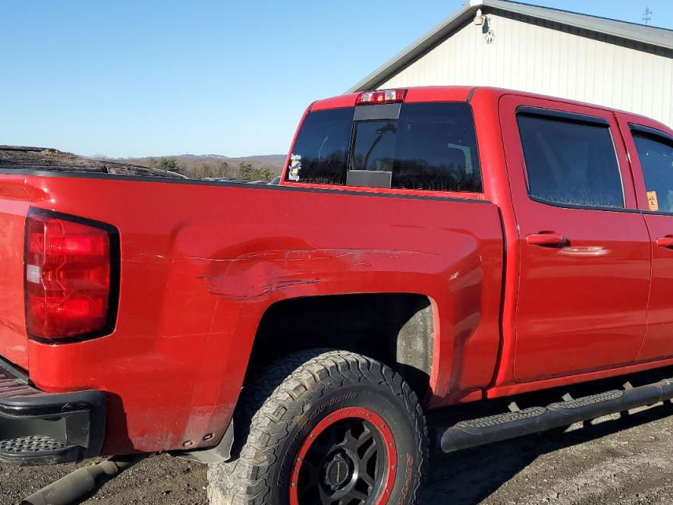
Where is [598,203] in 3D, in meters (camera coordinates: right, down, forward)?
(1.41, -0.26, 4.13)

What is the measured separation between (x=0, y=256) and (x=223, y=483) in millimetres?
1137

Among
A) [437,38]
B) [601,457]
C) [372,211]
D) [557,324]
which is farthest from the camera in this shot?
[437,38]

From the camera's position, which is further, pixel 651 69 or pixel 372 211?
pixel 651 69

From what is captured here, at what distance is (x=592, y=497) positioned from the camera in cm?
394

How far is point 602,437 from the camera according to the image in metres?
4.94

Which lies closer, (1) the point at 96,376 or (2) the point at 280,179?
(1) the point at 96,376

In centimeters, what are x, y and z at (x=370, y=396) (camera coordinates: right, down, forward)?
(13, 57, 303)

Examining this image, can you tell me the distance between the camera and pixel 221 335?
8.97 ft

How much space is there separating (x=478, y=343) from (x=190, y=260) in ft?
4.89

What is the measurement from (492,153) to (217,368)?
1.76m

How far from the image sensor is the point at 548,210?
3.79 meters

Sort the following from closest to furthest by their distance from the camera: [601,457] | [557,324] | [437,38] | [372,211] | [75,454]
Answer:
1. [75,454]
2. [372,211]
3. [557,324]
4. [601,457]
5. [437,38]

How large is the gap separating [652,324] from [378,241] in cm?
210

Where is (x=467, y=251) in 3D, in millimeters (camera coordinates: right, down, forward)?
(574, -3, 3401)

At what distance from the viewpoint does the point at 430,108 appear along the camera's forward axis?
13.3ft

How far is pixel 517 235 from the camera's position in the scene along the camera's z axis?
142 inches

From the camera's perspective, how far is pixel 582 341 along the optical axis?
398 cm

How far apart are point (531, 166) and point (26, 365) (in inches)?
97.9

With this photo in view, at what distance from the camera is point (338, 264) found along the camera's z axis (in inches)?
118

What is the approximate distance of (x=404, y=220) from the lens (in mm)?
3216

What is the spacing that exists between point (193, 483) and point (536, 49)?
16.1 m

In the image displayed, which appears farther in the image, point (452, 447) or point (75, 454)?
point (452, 447)
